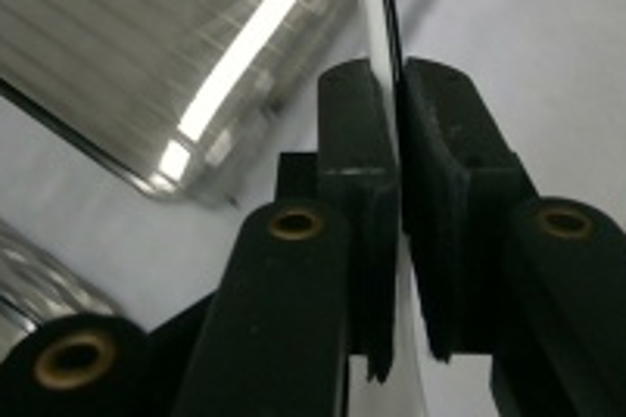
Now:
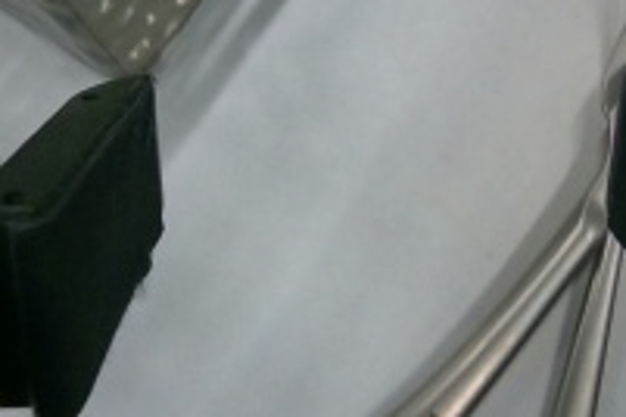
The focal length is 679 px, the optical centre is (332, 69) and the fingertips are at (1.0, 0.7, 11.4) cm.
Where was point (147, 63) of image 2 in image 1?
[234, 188]
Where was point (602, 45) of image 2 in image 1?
out of view
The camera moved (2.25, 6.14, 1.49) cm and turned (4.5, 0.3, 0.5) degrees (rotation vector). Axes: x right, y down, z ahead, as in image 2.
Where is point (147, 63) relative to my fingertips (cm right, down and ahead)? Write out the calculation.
In image 1: (234, 188)
Lens distortion: small
Without the rotation = (234, 188) rotated by (-4.5, -0.3, -0.5) degrees = (230, 245)
Disparity in y = 245 − 63 = 182 px
Pixels from centre = 245 − 69 = 176 px
Depth = (focal length × move down − pixels from centre × move ahead) / disparity = (679 × 6.14 − 176 × 1.49) / 182 = (4169.06 − 262.24) / 182 = 3906.82 / 182 = 21.5 cm
Right of the camera = (x − centre x) × depth / focal length = (147 − 332) × 21.5 / 679 = -5.9 cm
Down from the camera = (y − centre y) × depth / focal length = (63 − 69) × 21.5 / 679 = -0.2 cm
From the fingertips = (right, down, depth) − fingertips = (-5.9, -0.2, 21.5) − (1.0, 0.7, 11.4) = (-6.9, -0.9, 10.1) cm
Would closing now pinch that exact spot? no
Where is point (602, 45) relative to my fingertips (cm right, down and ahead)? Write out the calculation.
In image 1: out of view, so can't triangulate
Estimated depth ≈ 22.4 cm
Right of the camera = (x − centre x) × depth / focal length = (602 − 332) × 22.4 / 679 = 8.9 cm
Down from the camera = (y − centre y) × depth / focal length = (45 − 69) × 22.4 / 679 = -0.8 cm
From the fingertips = (right, down, depth) − fingertips = (8.9, -0.8, 22.4) − (1.0, 0.7, 11.4) = (7.9, -1.5, 11.0) cm
Would closing now pinch that exact spot? no
